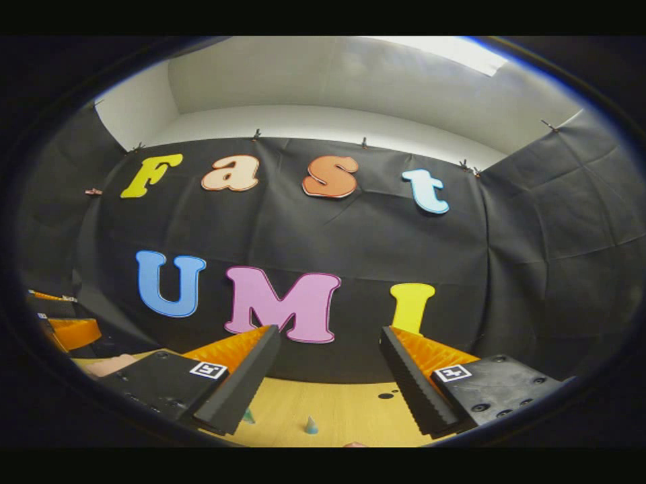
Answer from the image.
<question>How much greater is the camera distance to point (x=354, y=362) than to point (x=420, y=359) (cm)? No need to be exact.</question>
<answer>50</answer>
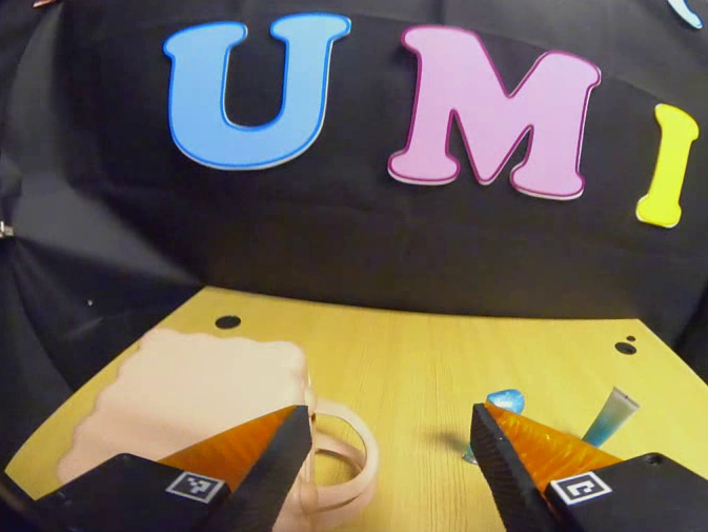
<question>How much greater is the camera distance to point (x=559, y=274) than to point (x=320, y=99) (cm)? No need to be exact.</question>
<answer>14</answer>
